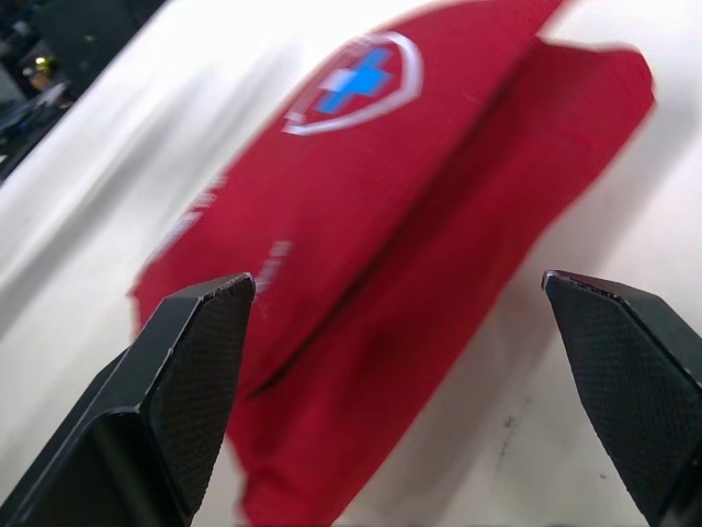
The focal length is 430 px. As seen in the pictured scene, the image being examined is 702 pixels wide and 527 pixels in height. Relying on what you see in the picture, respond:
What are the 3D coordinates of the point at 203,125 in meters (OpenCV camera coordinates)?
(-0.127, -0.117, 0.364)

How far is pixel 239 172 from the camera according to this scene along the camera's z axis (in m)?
0.187

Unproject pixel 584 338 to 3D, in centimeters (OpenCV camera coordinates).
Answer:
(4.7, 1.5, 8.6)

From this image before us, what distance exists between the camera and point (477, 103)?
132 mm

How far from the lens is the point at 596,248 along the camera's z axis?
0.472 ft

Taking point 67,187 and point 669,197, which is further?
point 67,187

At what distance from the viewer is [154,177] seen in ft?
1.182

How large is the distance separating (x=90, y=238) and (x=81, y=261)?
0.024 meters

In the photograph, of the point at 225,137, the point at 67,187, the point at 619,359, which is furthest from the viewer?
the point at 67,187

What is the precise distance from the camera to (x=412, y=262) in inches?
5.09

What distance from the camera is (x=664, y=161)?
148mm

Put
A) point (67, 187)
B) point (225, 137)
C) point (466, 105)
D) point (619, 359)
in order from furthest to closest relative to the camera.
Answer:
point (67, 187)
point (225, 137)
point (466, 105)
point (619, 359)

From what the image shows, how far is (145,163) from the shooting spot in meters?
0.383

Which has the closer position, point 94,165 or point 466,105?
point 466,105

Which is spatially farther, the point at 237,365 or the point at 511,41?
the point at 511,41

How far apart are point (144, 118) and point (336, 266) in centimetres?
41.3

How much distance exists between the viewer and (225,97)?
37.1cm

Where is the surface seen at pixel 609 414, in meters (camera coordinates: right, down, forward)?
(0.047, 0.027, 0.077)

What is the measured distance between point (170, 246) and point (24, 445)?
0.182m

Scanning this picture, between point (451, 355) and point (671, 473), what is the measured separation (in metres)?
0.065

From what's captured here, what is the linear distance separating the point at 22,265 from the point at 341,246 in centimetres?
41.5

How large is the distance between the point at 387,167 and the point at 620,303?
80 millimetres

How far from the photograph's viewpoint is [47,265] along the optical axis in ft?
1.244
